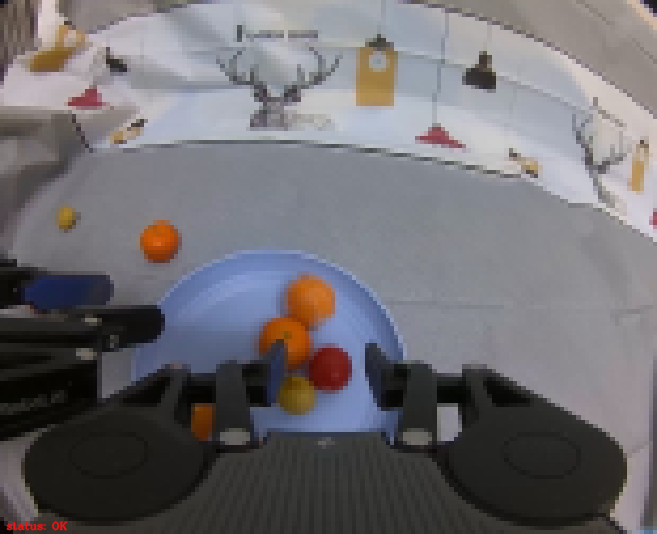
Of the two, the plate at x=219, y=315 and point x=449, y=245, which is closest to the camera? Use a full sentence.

In this photo, of the plate at x=219, y=315 and point x=449, y=245, the one closer to the camera is the plate at x=219, y=315.

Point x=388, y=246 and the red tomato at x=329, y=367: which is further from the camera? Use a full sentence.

Of point x=388, y=246 and the red tomato at x=329, y=367, the more distant from the viewpoint is point x=388, y=246.

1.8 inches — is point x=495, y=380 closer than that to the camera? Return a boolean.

false

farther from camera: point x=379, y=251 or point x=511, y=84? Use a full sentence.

Given point x=379, y=251 and point x=511, y=84, the farther one from the lens is point x=511, y=84.

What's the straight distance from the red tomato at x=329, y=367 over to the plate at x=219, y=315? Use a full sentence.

The red tomato at x=329, y=367 and the plate at x=219, y=315 are 4.0 inches apart.

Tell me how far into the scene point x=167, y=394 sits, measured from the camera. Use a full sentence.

The image puts point x=167, y=394 at a depth of 2.7 inches.

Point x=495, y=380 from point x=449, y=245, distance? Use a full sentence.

Measured point to point, point x=495, y=380 and point x=449, y=245 are 9.6 inches apart.

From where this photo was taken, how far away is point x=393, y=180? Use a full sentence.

Point x=393, y=180 sits 13.7 inches from the camera.

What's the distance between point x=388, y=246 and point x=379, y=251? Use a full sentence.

Taking depth into account, point x=388, y=246 and point x=379, y=251 are 0.4 inches apart.

